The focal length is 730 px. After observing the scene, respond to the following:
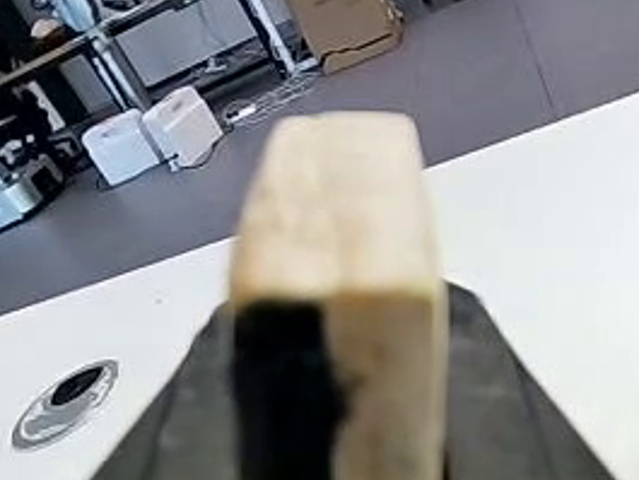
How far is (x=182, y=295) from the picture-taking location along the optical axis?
405mm

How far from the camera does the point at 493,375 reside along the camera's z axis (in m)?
0.07

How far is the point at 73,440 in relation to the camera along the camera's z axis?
33.9cm

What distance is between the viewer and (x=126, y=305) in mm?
426

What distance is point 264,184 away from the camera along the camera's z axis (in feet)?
0.23

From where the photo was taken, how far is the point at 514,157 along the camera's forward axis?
34.4 cm
